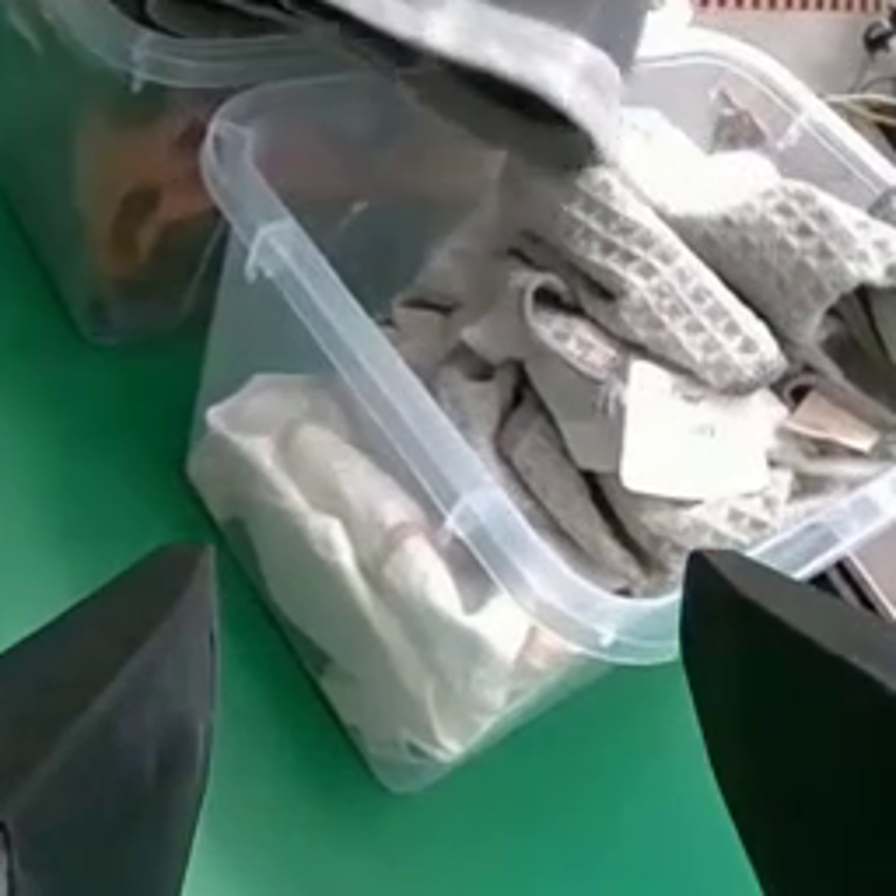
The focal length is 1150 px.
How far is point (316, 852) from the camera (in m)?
0.298
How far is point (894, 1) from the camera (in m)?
3.115
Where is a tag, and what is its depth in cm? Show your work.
Pixel: (694, 435)
Edge pixels: (690, 497), (704, 390)
Span in pixels = sqrt((704 - 690)^2 + (497 - 390)^2) = 108 px
Actual span: about 2.3 cm
Depth = focal length * actual span / span in pixels = 1150 * 2.3 / 108 = 24.5 cm
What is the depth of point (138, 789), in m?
0.079
